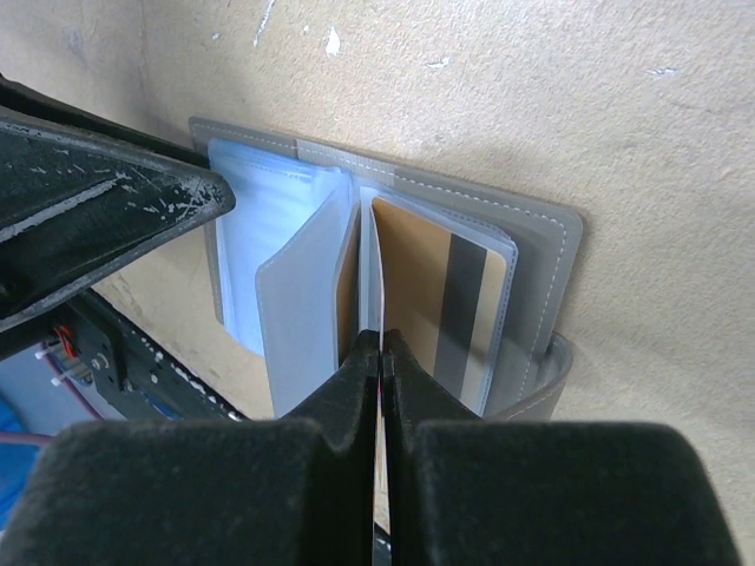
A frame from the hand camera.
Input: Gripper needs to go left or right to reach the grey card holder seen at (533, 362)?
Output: right
